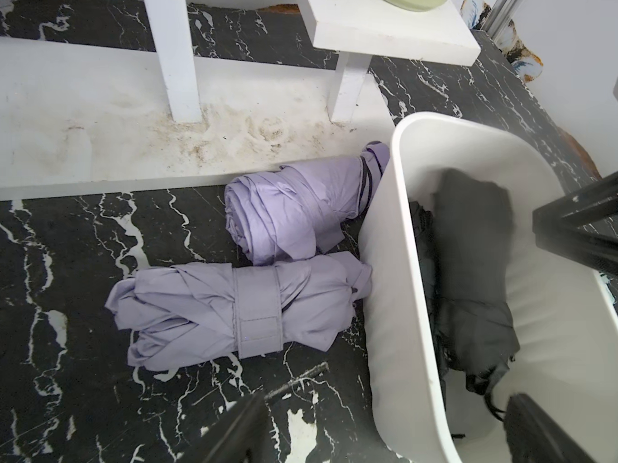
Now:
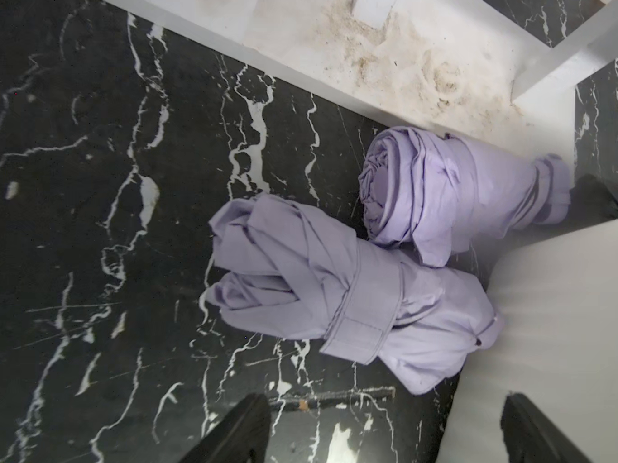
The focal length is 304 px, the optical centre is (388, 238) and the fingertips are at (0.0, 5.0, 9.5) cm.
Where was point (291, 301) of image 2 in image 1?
[192, 328]
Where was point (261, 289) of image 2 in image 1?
[164, 331]
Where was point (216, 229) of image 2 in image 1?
[111, 307]
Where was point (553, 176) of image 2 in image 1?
[376, 156]
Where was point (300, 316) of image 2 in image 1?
[205, 336]
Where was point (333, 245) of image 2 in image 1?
[209, 277]
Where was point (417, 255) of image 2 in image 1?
[289, 257]
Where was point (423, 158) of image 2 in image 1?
[256, 190]
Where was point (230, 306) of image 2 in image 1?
[148, 356]
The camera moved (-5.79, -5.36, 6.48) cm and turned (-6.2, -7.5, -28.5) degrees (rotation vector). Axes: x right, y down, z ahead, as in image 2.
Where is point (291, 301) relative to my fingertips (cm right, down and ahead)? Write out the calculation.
Same point in image 1: (192, 328)
Lens distortion: small
Without the rotation = (192, 328) rotated by (6.2, 7.5, 28.5) degrees = (235, 204)
Parallax in y = 204 - 301 = -97 px
Pixels from centre = 204 - 238 = -34 px
Depth = (focal length * move down - pixels from centre * move ahead) / parallax = (304 * (-5.36) - (-34) * 6.48) / (-97) = (-1629.44 - (-220.32)) / (-97) = -1409.12 / (-97) = 14.5 cm
Right of the camera ≈ -4.6 cm
Down from the camera ≈ 2.8 cm
From the fingertips = (right, down, depth) - fingertips = (-4.6, 2.8, 14.5) - (0.0, 5.0, 9.5) = (-4.6, -2.2, 5.0) cm
Would closing now pinch that exact spot? no
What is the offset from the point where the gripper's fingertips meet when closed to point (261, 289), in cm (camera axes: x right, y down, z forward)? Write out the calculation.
Same point in image 1: (164, 331)
Lens distortion: small
Without the rotation = (164, 331) rotated by (6.2, 7.5, 28.5) degrees = (213, 194)
Parallax in y = 194 - 289 = -95 px
Pixels from centre = 194 - 238 = -44 px
Depth = (focal length * move down - pixels from centre * move ahead) / parallax = (304 * (-5.36) - (-44) * 6.48) / (-95) = (-1629.44 - (-285.12)) / (-95) = -1344.32 / (-95) = 14.2 cm
Right of the camera ≈ -5.9 cm
Down from the camera ≈ 2.2 cm
From the fingertips = (right, down, depth) - fingertips = (-5.9, 2.2, 14.2) - (0.0, 5.0, 9.5) = (-5.9, -2.8, 4.7) cm
Would closing now pinch that exact spot? no
